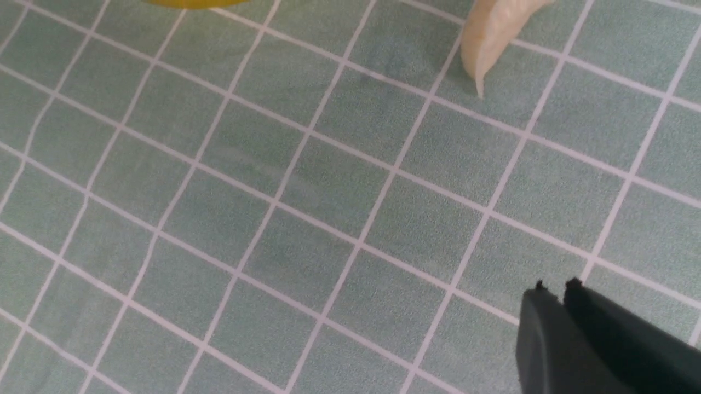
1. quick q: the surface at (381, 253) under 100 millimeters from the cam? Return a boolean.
false
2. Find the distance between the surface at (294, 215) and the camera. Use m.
around 0.246 meters
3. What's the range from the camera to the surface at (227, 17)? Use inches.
around 10.5 inches
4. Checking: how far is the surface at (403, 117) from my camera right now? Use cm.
around 24.2 centimeters
